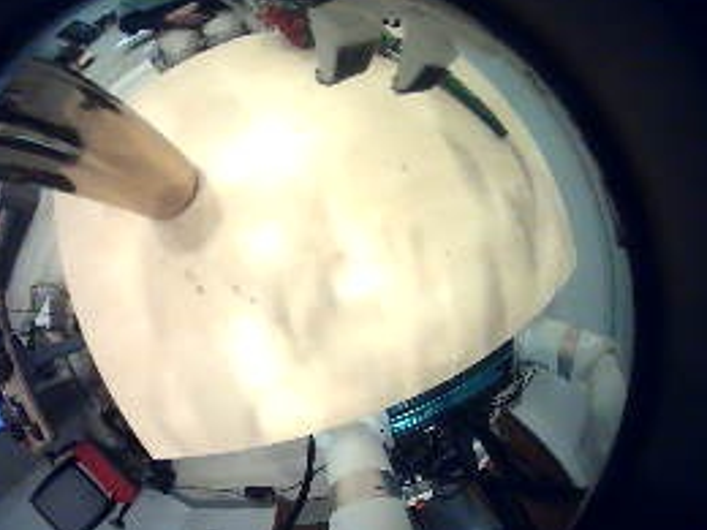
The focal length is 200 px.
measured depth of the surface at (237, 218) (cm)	24.1
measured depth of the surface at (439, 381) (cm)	30.0
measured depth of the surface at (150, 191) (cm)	14.5
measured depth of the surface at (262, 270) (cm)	24.3
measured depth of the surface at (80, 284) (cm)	14.3
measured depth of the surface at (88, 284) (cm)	15.1
